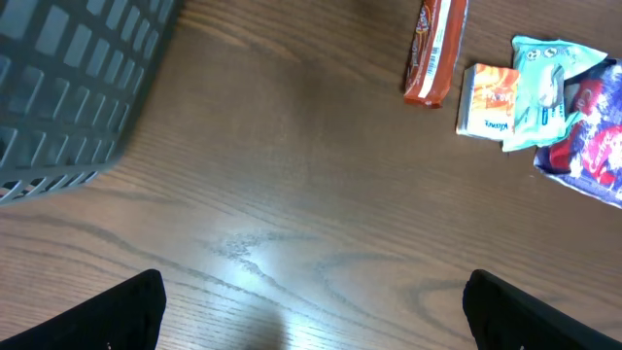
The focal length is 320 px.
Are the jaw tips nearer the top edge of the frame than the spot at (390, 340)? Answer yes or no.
Yes.
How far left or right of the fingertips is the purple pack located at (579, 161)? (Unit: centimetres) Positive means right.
26.8
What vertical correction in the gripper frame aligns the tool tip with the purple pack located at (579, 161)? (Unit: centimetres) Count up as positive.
-5.4
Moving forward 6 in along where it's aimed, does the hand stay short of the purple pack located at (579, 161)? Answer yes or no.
Yes.
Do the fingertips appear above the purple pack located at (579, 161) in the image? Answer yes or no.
No.
